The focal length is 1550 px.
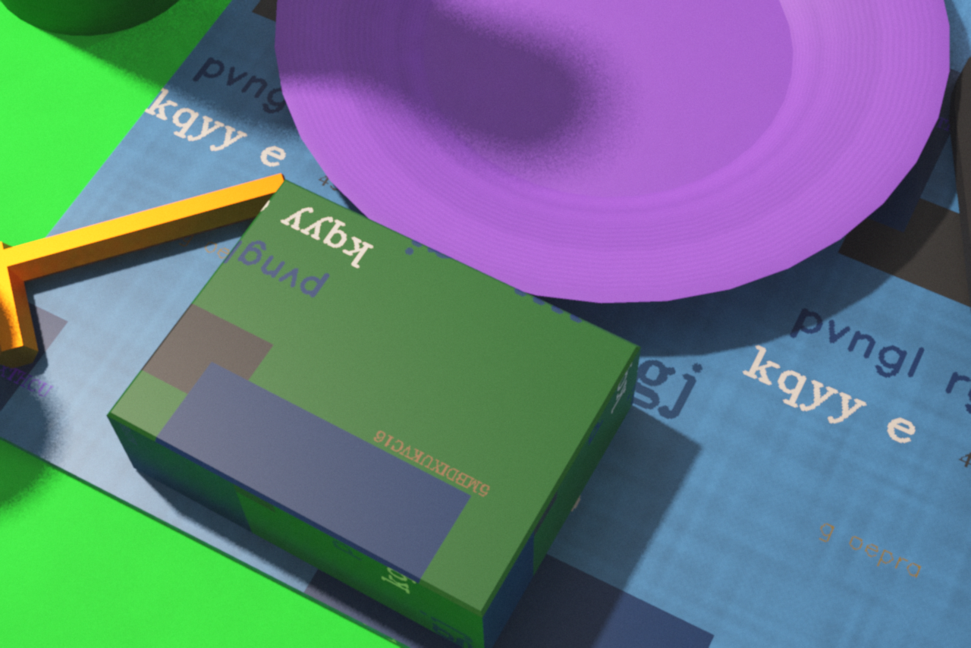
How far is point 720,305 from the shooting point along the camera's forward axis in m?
0.36

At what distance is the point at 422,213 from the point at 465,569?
0.09 m

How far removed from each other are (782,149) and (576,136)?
0.05 m

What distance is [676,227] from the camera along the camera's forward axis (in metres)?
0.36

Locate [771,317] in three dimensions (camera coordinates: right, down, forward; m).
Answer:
(0.066, -0.001, 0.359)

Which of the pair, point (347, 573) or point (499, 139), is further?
point (499, 139)

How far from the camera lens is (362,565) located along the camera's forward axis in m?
0.31

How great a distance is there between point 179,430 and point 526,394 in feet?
0.23

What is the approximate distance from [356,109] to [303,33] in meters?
0.03

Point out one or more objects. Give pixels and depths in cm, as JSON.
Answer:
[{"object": "box", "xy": [380, 412], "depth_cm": 31.8}]

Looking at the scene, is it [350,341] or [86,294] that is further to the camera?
[86,294]

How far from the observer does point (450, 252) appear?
35.1 centimetres

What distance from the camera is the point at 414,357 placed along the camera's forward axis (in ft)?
1.06

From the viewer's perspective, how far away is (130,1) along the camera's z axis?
40.1 centimetres

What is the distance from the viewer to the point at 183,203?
36.8cm

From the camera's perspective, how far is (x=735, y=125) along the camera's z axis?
0.38m

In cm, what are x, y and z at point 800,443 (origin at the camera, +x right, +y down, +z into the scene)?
(7.0, 2.6, 34.3)
